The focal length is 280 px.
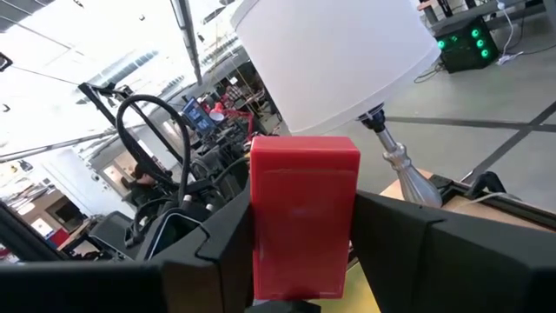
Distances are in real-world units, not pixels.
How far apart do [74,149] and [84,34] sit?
208.6 cm

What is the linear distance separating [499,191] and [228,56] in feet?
16.39

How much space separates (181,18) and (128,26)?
36.33 inches

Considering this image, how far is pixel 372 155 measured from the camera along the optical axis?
2914 mm

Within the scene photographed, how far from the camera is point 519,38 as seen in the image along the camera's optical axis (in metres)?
2.85

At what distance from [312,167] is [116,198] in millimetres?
5673

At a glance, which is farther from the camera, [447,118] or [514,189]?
[447,118]

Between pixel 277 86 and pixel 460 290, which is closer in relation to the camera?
pixel 460 290

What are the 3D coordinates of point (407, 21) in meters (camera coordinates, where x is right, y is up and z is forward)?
(0.163, 0.167, 0.349)

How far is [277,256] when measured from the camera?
10.2cm

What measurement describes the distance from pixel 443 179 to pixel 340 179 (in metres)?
0.71

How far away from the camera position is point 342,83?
34.7 cm

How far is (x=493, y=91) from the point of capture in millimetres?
2488

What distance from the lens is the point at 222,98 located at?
4.97 metres

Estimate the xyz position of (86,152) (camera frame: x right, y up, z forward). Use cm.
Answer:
(-327.4, 4.1, 481.8)

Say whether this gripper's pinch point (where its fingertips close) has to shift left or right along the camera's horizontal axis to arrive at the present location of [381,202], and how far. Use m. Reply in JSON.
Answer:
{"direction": "right", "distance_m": 0.021}

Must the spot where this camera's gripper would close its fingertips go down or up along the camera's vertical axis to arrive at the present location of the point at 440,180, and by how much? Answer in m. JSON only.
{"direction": "down", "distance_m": 0.044}

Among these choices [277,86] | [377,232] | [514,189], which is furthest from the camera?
[514,189]

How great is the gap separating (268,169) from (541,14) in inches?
153.45

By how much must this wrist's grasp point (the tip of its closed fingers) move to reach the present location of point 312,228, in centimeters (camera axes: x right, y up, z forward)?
(0.2, -0.7, -1.0)

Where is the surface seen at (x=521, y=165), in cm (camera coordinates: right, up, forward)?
(147.9, -6.5, 168.2)

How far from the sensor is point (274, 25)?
36.0 centimetres

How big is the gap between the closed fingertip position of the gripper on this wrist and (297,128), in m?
0.31

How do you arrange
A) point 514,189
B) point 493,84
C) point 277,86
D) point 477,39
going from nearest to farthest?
point 277,86 < point 514,189 < point 493,84 < point 477,39

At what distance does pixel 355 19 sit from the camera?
334 millimetres

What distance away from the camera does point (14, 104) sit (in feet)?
11.93

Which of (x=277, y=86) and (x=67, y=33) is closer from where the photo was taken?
(x=277, y=86)
